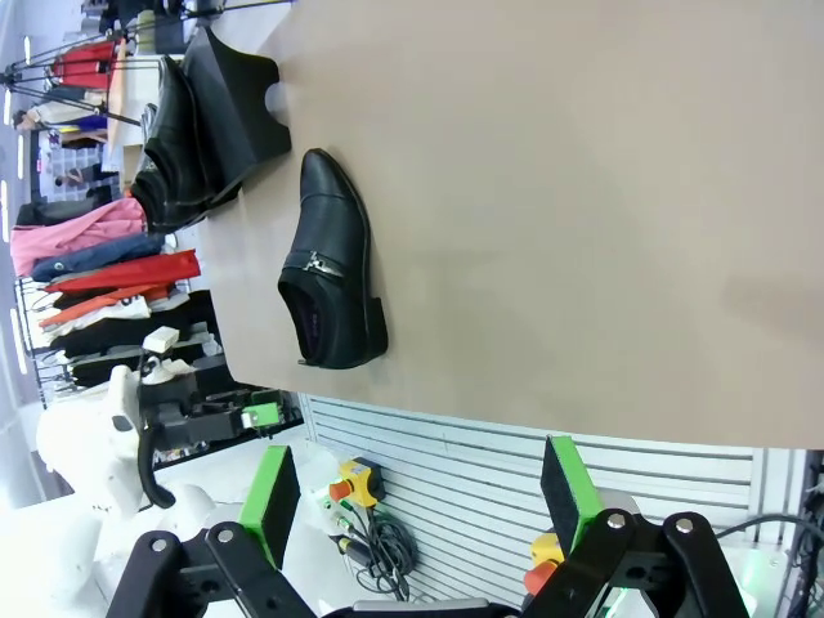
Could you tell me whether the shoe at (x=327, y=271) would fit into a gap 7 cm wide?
no

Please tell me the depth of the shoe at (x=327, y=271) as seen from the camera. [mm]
Approximately 514 mm.

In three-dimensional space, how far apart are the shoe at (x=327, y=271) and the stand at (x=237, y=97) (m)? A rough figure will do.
The distance is about 0.31 m.

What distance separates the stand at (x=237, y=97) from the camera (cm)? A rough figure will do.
About 59 cm from the camera.

